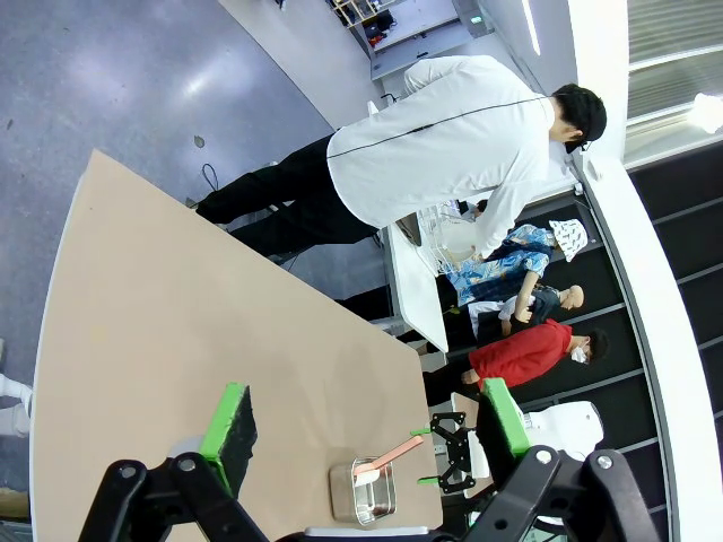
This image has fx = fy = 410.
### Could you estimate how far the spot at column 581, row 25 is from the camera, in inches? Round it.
94 in

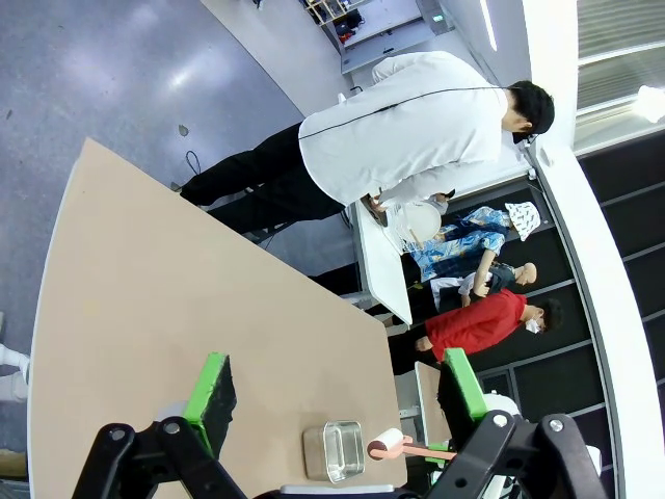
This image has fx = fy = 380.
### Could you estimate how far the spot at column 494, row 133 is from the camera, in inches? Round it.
42 in

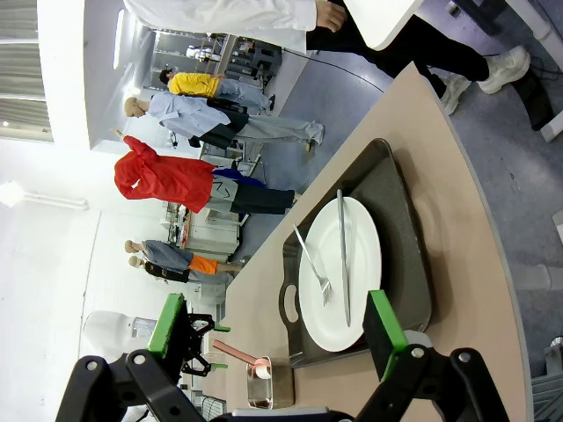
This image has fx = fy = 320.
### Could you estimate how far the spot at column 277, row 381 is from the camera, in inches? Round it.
24 in

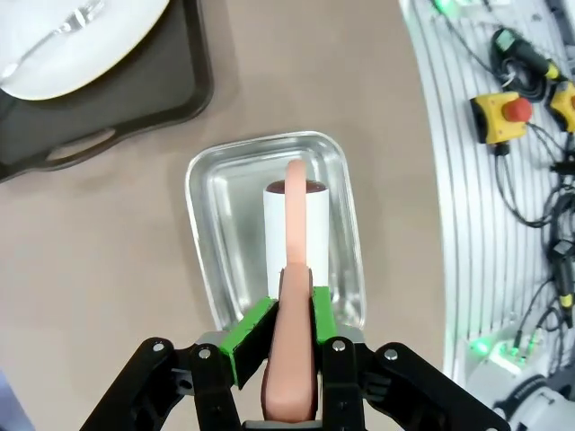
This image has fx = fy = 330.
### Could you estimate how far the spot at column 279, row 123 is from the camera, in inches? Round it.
12 in

